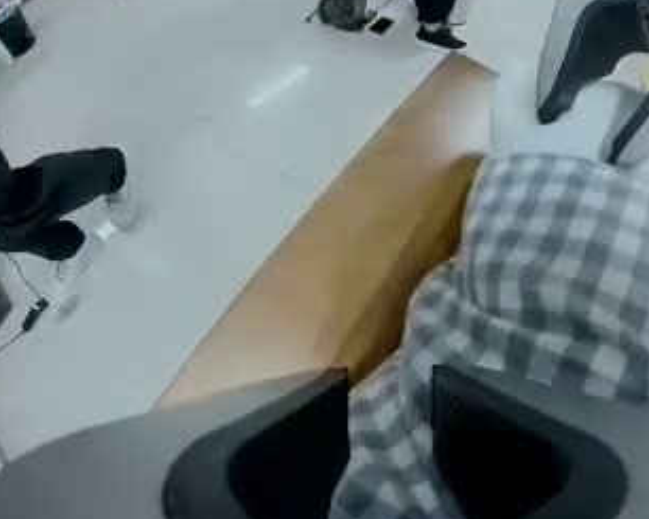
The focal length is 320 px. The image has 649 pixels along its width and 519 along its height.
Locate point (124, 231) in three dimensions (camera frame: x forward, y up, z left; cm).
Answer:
(106.6, 7.8, 69.9)

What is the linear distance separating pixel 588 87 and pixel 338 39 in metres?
1.56

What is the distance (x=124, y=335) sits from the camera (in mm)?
966

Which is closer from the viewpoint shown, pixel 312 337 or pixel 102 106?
pixel 312 337

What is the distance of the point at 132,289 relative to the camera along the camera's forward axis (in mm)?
1009

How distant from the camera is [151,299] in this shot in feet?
3.28

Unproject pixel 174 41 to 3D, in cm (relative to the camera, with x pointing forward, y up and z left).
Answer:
(136.8, 105.6, 80.2)

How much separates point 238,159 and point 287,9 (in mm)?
1026

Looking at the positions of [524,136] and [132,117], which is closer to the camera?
[524,136]

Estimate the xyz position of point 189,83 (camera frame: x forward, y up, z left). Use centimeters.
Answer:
(127.3, 74.8, 62.1)

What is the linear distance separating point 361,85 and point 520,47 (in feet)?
3.53

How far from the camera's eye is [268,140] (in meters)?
1.18

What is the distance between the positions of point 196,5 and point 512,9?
79.74 inches

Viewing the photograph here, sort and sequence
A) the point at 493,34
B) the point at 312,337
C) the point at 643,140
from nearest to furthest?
the point at 643,140, the point at 312,337, the point at 493,34

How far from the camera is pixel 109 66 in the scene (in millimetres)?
1320

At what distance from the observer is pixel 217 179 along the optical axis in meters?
1.13

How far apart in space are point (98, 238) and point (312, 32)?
132.0 centimetres

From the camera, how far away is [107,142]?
1180 millimetres

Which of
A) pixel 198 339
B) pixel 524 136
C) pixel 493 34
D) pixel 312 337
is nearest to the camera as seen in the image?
pixel 524 136

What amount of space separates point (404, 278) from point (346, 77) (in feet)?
4.30

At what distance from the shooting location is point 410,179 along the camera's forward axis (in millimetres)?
296

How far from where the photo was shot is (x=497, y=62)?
1.33 m

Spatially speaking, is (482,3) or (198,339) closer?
(198,339)
